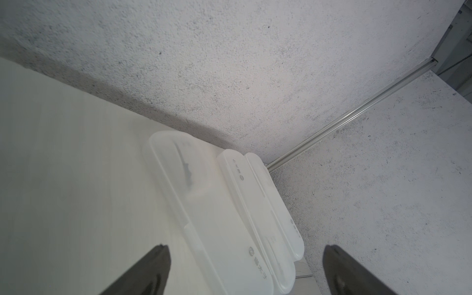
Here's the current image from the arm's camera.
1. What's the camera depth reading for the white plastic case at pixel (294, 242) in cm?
31.7 cm.
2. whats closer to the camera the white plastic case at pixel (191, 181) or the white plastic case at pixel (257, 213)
The white plastic case at pixel (191, 181).
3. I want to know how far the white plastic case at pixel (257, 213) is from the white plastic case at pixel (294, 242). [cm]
11.3 cm.
